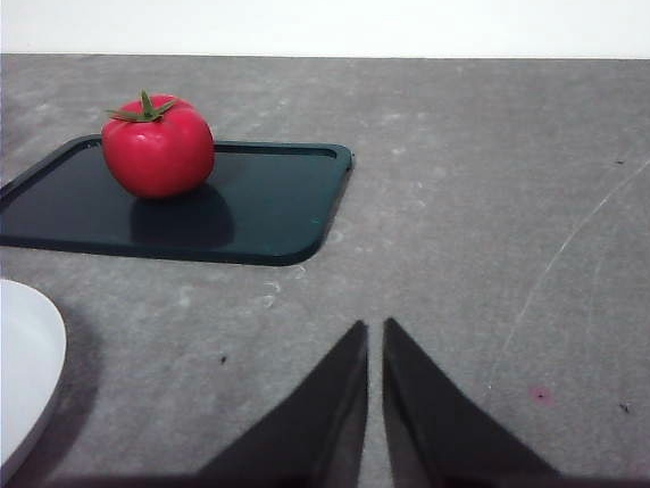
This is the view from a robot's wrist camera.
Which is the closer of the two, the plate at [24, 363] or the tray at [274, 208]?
That's the plate.

